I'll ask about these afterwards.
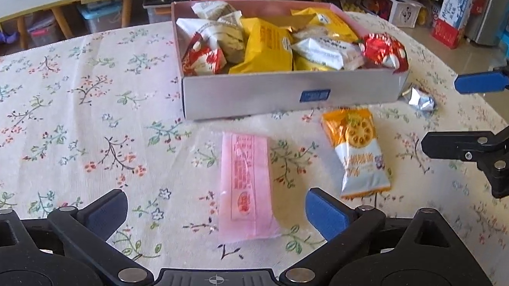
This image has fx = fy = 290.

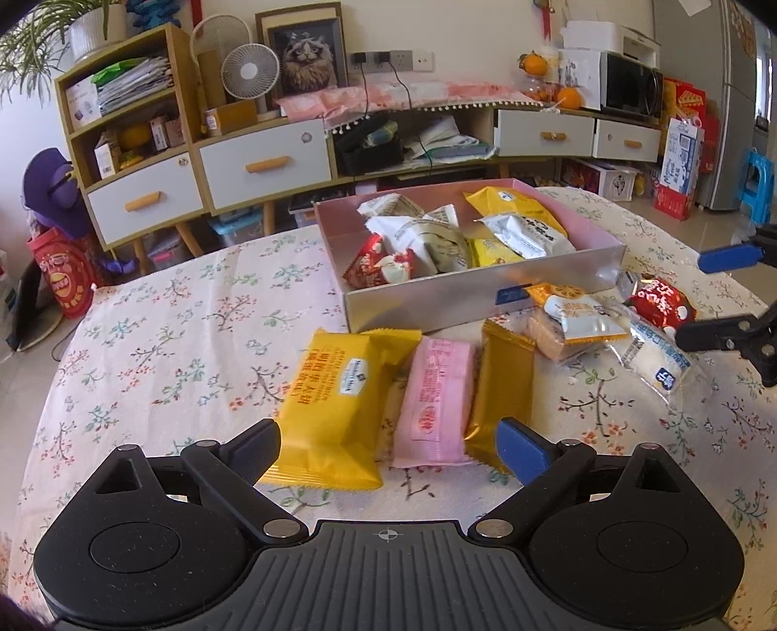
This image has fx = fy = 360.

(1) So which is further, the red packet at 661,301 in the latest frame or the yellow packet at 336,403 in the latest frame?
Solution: red packet
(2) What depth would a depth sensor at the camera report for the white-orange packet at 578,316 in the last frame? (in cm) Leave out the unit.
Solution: 20.9
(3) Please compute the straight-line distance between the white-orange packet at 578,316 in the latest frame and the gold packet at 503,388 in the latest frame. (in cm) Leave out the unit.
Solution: 7.3
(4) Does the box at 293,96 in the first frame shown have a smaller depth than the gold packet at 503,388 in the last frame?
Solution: no
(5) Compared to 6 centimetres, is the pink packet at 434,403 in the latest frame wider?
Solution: no
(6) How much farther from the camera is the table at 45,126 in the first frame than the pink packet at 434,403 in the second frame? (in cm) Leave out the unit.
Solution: 7.2
